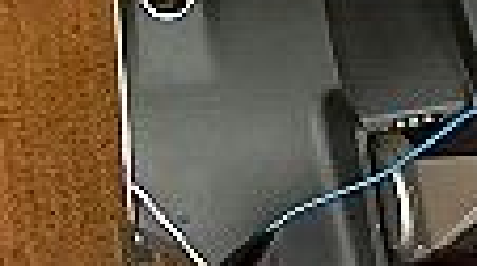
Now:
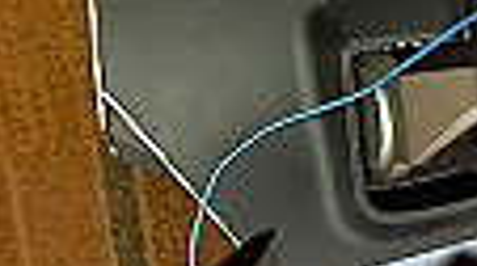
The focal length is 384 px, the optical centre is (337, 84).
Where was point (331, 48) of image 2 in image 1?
[347, 130]
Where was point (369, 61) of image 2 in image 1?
[383, 141]
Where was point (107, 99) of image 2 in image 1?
[137, 191]
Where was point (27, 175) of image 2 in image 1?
[49, 262]
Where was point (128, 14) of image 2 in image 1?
[157, 108]
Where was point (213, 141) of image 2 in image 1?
[236, 227]
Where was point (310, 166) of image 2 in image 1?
[332, 248]
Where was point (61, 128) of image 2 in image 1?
[85, 213]
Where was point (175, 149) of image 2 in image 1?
[198, 236]
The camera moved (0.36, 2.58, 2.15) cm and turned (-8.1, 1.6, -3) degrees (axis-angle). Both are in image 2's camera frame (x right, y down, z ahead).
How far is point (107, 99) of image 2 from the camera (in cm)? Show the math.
Same point in image 1: (137, 191)
Lens distortion: small
Corrected for the turn = (137, 191) rotated by (8.1, -1.6, 3) degrees = (125, 125)
Disparity in y = 125 − 99 = 26 px
Pixels from centre = 125 − 84 = 41 px
Depth = (focal length × move down − pixels from centre × move ahead) / disparity = (384 × 2.58 − 41 × 2.15) / 26 = (990.72 − 88.15) / 26 = 902.57 / 26 = 34.7 cm
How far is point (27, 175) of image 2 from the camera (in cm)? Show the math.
Same point in image 1: (49, 262)
Lens distortion: small
Corrected for the turn = (49, 262) rotated by (8.1, -1.6, 3) degrees = (40, 188)
Disparity in x = 40 − 27 = 13 px
Pixels from centre = 40 − 337 = -297 px
Depth = (focal length × move right − pixels from centre × move ahead) / disparity = (384 × 0.36 − (-297) × 2.15) / 13 = (138.24 − (-638.55)) / 13 = 776.79 / 13 = 59.8 cm
